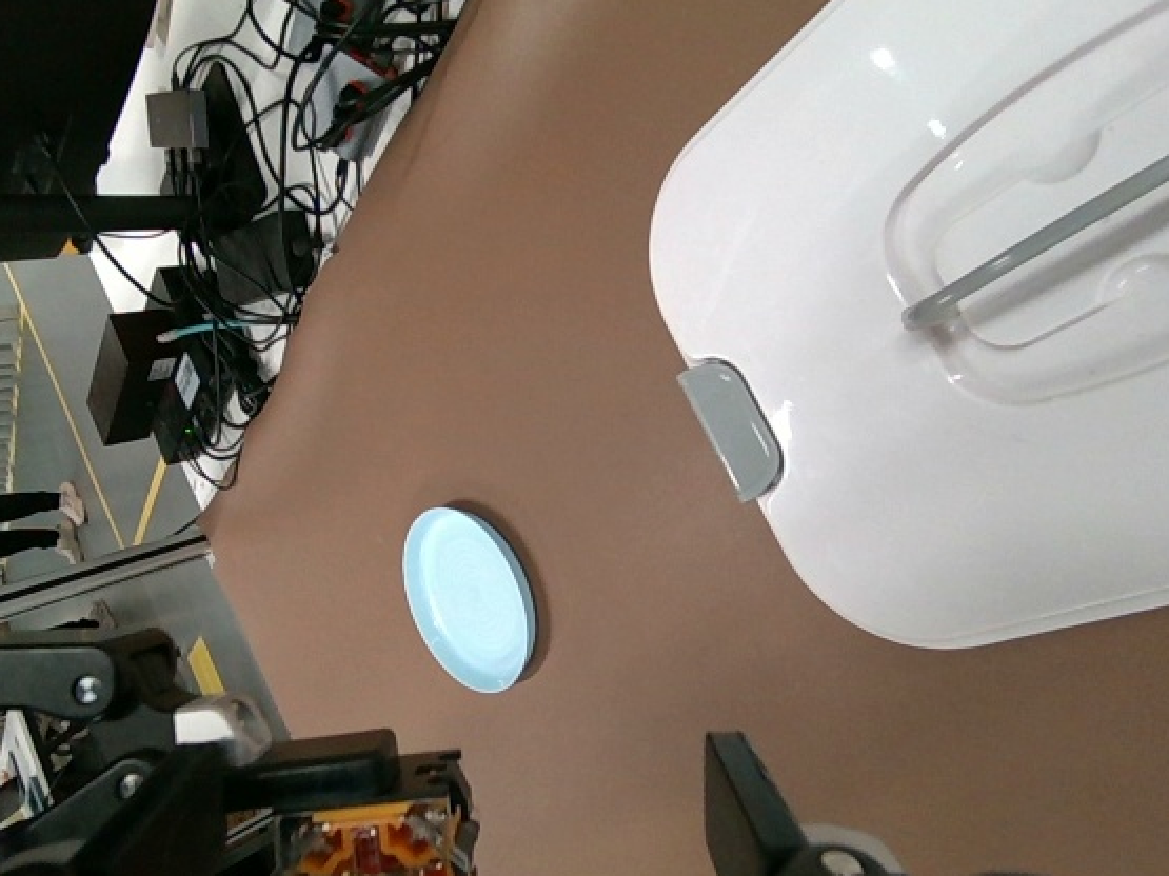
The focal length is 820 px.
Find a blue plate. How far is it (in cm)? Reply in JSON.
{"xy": [468, 596], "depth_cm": 79.0}
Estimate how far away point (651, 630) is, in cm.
63.3
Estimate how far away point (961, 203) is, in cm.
27.9
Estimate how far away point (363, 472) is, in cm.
89.7
